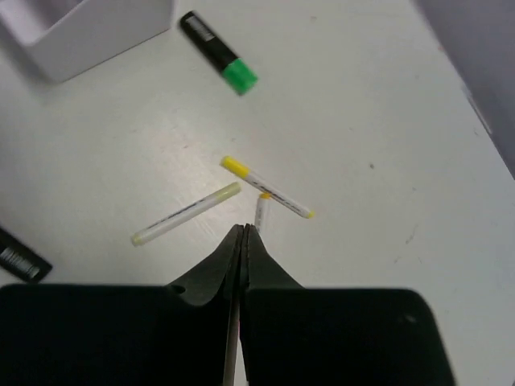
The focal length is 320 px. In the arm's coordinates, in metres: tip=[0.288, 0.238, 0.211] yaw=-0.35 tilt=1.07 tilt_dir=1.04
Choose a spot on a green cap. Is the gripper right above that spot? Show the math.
Green cap: at (238, 75)
Going straight down, the gripper lands at: (195, 240)
Error right in the image: about 0.038 m
Error up in the image: about 0.181 m
Image right, in the arm's axes = (cos(yaw), sin(yaw)) = (cos(-0.35), sin(-0.35)) = (0.939, -0.343)
Image up, in the arm's axes = (-sin(yaw), cos(yaw)) = (0.343, 0.939)
Move = error right * image right + error up * image up = 0.038 * (0.939, -0.343) + 0.181 * (0.343, 0.939) = (0.098, 0.157) m
Goal = tip + move = (0.288, 0.238) + (0.098, 0.157) = (0.386, 0.395) m
Length of the move = sqrt(0.098^2 + 0.157^2) = 0.185 m
Lined up (within 0.02 m)? 0.185 >= 0.02, so no
